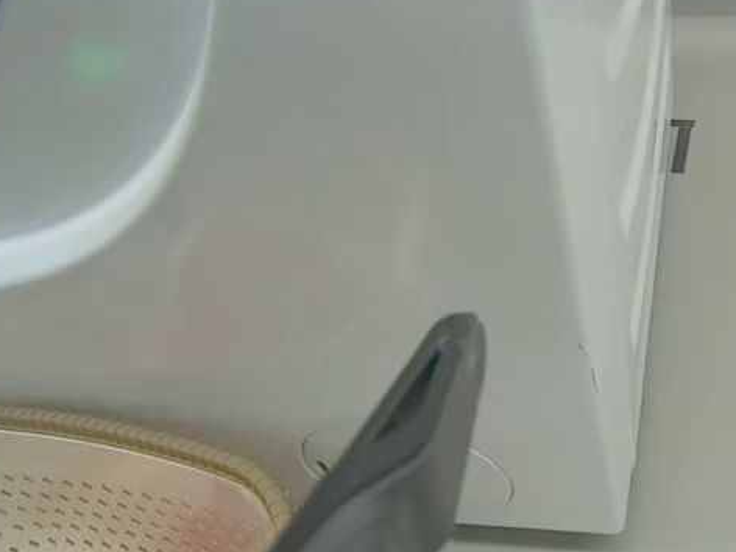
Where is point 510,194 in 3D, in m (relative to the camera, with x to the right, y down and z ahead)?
(0.041, -0.024, 0.225)

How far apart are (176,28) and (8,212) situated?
0.129 m

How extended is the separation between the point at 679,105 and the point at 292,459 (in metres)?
0.467

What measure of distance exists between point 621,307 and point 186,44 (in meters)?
0.207

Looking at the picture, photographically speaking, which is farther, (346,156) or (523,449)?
(523,449)

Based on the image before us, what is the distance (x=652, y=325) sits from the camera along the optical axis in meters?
0.494

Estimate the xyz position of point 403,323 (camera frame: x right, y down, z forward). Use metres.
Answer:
(0.013, 0.017, 0.288)

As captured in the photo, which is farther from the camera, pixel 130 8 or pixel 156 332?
pixel 156 332

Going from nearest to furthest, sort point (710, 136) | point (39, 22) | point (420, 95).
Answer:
point (420, 95)
point (39, 22)
point (710, 136)

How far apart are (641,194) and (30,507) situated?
35.7 cm

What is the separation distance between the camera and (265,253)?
0.280 m

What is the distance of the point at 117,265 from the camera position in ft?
1.012

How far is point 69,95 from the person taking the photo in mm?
275

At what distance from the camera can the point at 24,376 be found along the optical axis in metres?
0.395

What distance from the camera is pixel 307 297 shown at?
0.956 ft

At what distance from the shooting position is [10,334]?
0.369m

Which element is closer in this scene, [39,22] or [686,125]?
[39,22]

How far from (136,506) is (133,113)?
219 mm

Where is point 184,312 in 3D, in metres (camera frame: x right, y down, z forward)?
(-0.066, 0.014, 0.320)

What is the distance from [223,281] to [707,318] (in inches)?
13.03

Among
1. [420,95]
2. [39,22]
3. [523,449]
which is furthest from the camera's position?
[523,449]

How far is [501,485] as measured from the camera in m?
0.364

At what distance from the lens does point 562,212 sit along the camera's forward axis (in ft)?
0.736
